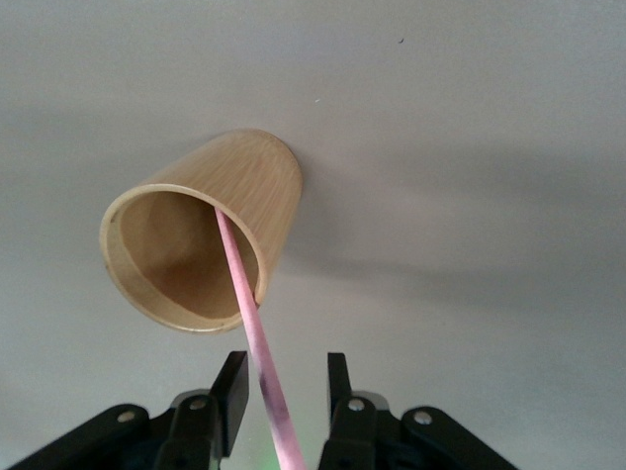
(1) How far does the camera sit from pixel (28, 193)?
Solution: 319 mm
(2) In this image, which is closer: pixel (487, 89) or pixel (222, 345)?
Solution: Pixel (487, 89)
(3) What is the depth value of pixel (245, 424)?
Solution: 423 mm
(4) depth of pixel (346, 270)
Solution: 321 mm
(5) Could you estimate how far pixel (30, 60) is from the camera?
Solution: 271 mm
